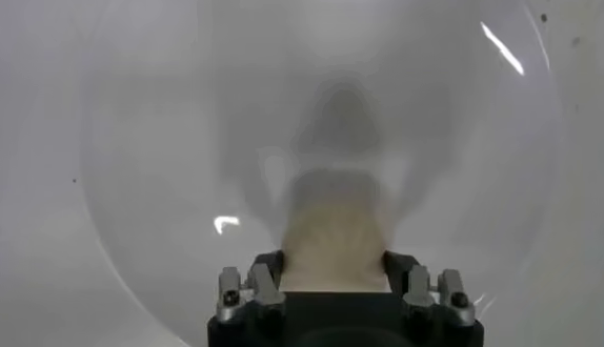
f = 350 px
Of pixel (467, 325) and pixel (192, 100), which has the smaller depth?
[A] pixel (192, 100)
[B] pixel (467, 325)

B

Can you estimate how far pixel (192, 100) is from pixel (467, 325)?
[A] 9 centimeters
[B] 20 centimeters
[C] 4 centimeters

B

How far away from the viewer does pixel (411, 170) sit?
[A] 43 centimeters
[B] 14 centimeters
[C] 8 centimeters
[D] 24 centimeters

D

